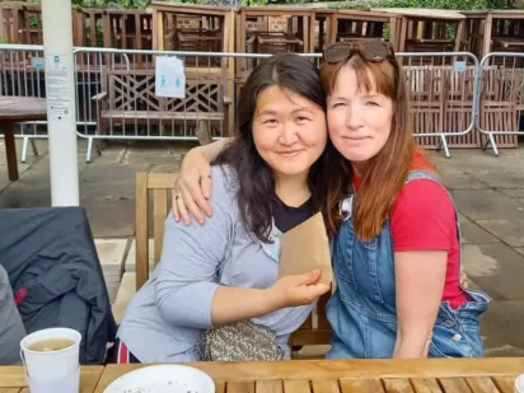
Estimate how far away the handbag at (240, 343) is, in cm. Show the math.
Endpoints: (196, 349), (283, 349)
Actual size ≈ 21.4 cm
Size in pixels = 283 - 196 = 87 px
Focal length ≈ 660 px
Distance from the camera = focal length · actual size / size in pixels = 660 · 21.4 / 87 = 162.3 cm
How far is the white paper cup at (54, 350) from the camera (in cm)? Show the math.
Endpoints: (21, 353), (79, 353)
Actual size ≈ 10.1 cm
Size in pixels = 79 - 21 = 58 px
Distance from the camera = focal length · actual size / size in pixels = 660 · 10.1 / 58 = 114.9 cm
